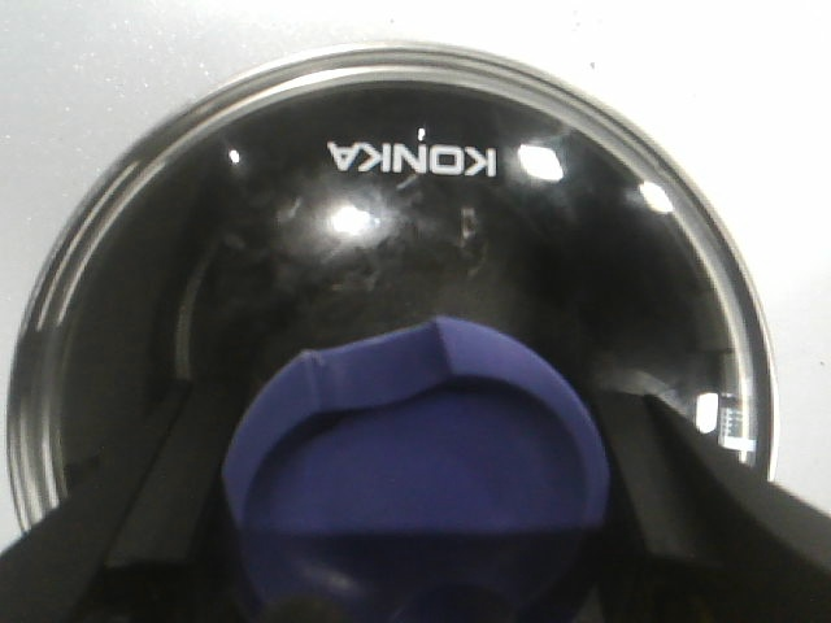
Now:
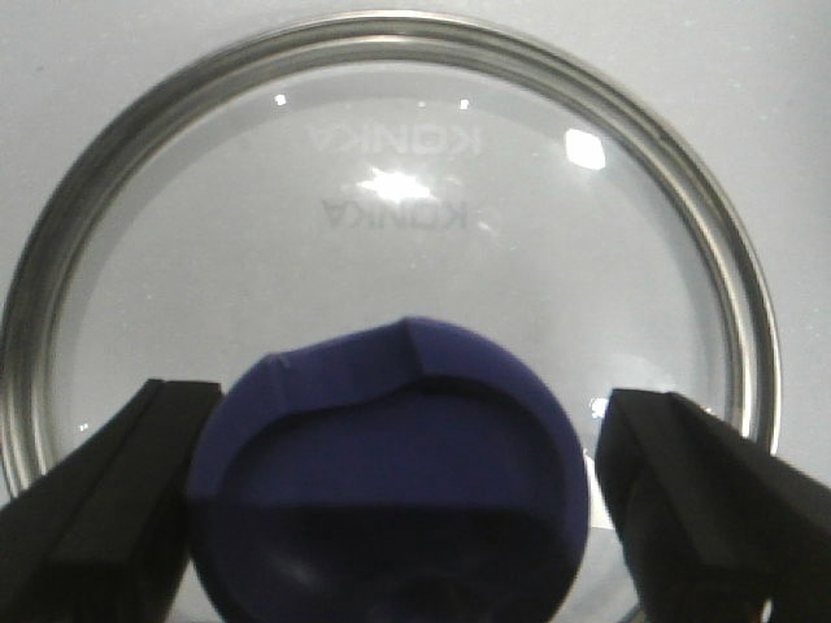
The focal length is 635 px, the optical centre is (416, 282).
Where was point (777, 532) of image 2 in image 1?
on the gripper
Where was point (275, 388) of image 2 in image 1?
on the gripper
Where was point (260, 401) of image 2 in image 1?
on the gripper
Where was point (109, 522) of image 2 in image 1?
on the gripper
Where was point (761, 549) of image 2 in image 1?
on the gripper
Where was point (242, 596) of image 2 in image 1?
on the gripper
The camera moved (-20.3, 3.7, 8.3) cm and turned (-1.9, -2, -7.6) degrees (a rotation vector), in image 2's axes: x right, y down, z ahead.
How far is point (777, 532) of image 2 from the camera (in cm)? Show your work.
Match in image 1: it moves with the camera, so can't triangulate
Depth by eye ≈ 7.3 cm
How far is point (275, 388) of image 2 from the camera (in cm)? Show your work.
Match in image 1: it moves with the camera, so can't triangulate
Depth by eye ≈ 8.3 cm
